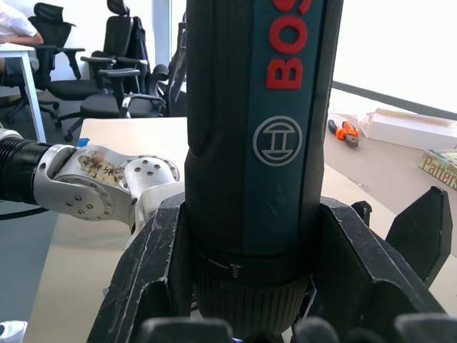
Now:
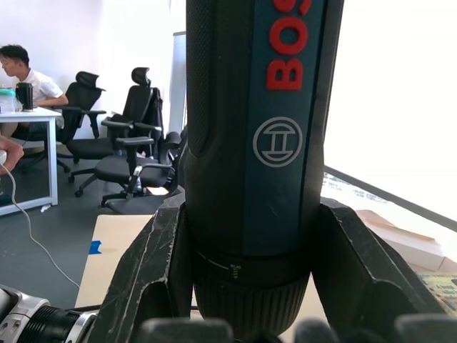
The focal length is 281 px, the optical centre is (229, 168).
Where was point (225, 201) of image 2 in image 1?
on the gripper
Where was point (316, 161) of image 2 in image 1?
on the gripper
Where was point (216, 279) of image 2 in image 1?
on the gripper
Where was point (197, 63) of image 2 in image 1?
on the gripper
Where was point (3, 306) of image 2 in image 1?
out of view
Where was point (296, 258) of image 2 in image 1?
on the gripper
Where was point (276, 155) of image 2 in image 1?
moved
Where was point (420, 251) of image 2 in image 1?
[433, 135]
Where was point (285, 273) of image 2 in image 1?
on the gripper
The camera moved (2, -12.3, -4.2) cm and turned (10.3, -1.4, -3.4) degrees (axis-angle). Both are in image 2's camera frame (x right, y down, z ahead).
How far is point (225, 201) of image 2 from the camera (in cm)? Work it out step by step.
In image 1: it moves with the camera, so can't triangulate
Depth by eye ~ 6.8 cm
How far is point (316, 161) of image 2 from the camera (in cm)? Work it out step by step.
In image 1: it moves with the camera, so can't triangulate
Depth by eye ~ 6.8 cm
